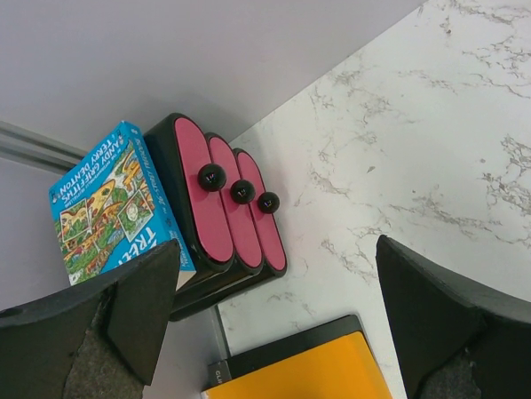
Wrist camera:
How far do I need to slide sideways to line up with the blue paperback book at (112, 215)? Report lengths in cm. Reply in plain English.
The left/right displacement of the blue paperback book at (112, 215) relative to the tool tip is 16.9 centimeters to the left.
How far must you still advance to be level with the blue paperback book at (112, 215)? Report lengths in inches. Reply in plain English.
Ignoring sideways offset, the blue paperback book at (112, 215) is ahead of the fingertips along the approach axis by 5.3 inches.
